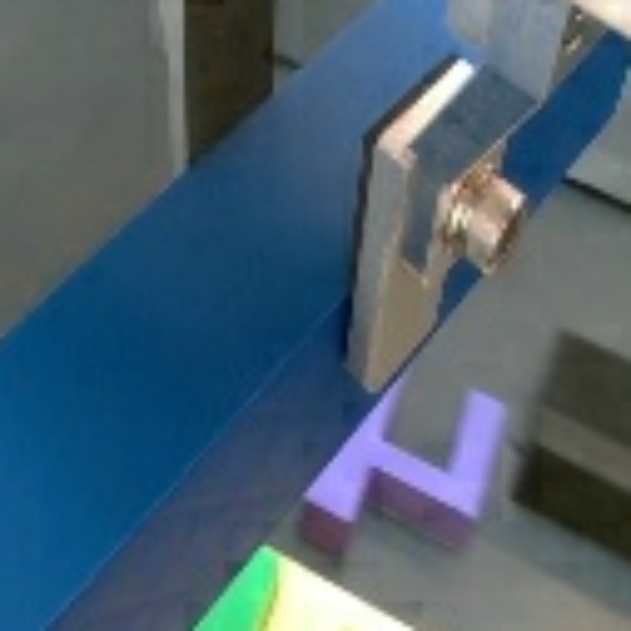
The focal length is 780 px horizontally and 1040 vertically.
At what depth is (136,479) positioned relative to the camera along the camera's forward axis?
0.419ft

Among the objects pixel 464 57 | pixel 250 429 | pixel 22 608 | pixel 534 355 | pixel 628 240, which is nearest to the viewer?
pixel 22 608

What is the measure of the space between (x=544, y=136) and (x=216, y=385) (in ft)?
0.33

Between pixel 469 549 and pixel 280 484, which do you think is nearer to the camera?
pixel 280 484

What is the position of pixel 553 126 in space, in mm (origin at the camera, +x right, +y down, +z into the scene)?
(58, -34, 199)

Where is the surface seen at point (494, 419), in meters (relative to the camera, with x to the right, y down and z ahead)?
(0.107, 0.048, 0.479)

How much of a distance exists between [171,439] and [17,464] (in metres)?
0.03

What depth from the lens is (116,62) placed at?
1.810 feet

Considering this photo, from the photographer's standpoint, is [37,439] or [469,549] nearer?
[37,439]

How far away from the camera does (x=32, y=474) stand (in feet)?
0.41

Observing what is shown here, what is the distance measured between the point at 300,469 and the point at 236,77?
64 mm

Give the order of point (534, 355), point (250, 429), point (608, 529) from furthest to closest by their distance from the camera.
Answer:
point (534, 355) > point (608, 529) > point (250, 429)

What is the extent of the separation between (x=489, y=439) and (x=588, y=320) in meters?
0.14

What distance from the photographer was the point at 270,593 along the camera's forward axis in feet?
1.18

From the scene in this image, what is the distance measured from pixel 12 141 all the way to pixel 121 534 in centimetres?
40.5

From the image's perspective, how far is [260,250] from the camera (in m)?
0.16

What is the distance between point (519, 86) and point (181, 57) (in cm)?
6.3

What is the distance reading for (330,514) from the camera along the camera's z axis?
439 millimetres

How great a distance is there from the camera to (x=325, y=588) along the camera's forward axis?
0.39 m

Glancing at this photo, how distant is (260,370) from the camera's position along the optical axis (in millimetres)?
142

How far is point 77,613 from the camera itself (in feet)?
0.38

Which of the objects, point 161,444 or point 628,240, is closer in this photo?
point 161,444

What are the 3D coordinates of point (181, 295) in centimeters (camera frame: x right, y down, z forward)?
(-2.6, -0.3, 14.8)
